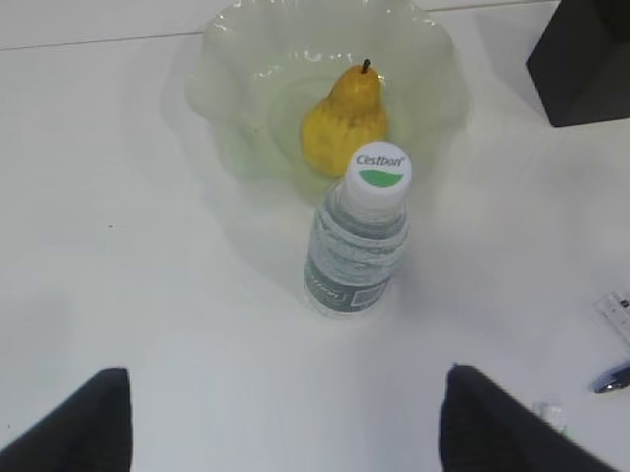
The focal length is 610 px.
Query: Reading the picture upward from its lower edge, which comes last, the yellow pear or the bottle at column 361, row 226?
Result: the yellow pear
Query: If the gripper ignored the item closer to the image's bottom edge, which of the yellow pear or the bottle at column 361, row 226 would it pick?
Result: the yellow pear
